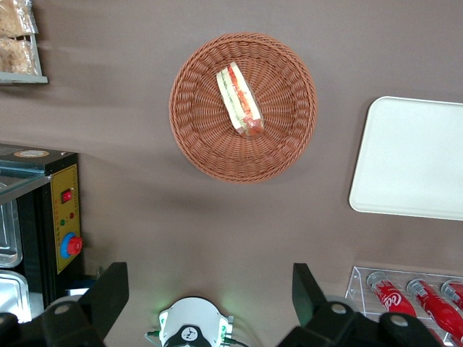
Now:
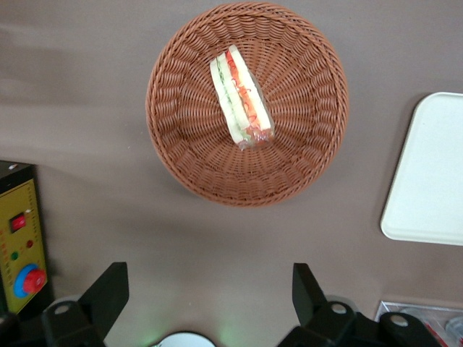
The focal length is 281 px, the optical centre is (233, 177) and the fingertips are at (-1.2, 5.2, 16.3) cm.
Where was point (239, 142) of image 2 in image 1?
[238, 128]
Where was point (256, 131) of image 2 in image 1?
[250, 120]
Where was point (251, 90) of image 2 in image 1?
[246, 93]
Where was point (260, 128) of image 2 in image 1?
[253, 118]
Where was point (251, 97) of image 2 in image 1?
[246, 98]
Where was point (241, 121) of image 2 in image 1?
[239, 114]
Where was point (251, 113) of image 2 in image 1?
[246, 108]
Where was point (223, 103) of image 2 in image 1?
[227, 102]
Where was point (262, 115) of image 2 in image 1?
[254, 109]
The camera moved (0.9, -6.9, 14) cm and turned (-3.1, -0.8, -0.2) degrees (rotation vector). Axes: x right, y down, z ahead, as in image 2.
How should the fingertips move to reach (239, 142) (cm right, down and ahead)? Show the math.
In image 1: (238, 128)
Lens distortion: small
Without the rotation = (238, 128) rotated by (3.1, 0.8, 0.2) degrees = (242, 112)
Parallax in y = 112 - 142 = -30 px
Pixels from centre = 112 - 177 = -65 px
Depth = (focal length · move down - pixels from centre · move ahead) / parallax = (281 · (-6.9) - (-65) · 14) / (-30) = (-1938.9 - (-910)) / (-30) = -1028.9 / (-30) = 34.3 cm
Right of the camera = (x - centre x) · depth / focal length = (239 - 233) · 34.3 / 281 = 0.7 cm
Down from the camera = (y - centre y) · depth / focal length = (142 - 177) · 34.3 / 281 = -4.3 cm
Offset = (right, down, depth) - fingertips = (0.7, -4.3, 34.3) - (-1.2, 5.2, 16.3) = (1.9, -9.5, 18.0) cm
Would closing now pinch that exact spot? no
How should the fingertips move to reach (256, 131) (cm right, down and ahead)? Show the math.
In image 1: (250, 120)
Lens distortion: small
Without the rotation = (250, 120) rotated by (3.1, 0.8, 0.2) degrees = (254, 104)
Parallax in y = 104 - 131 = -27 px
Pixels from centre = 104 - 177 = -73 px
Depth = (focal length · move down - pixels from centre · move ahead) / parallax = (281 · (-6.9) - (-73) · 14) / (-27) = (-1938.9 - (-1022)) / (-27) = -916.9 / (-27) = 34.0 cm
Right of the camera = (x - centre x) · depth / focal length = (256 - 233) · 34.0 / 281 = 2.8 cm
Down from the camera = (y - centre y) · depth / focal length = (131 - 177) · 34.0 / 281 = -5.6 cm
Offset = (right, down, depth) - fingertips = (2.8, -5.6, 34.0) - (-1.2, 5.2, 16.3) = (4.0, -10.8, 17.7) cm
Would closing now pinch that exact spot? no
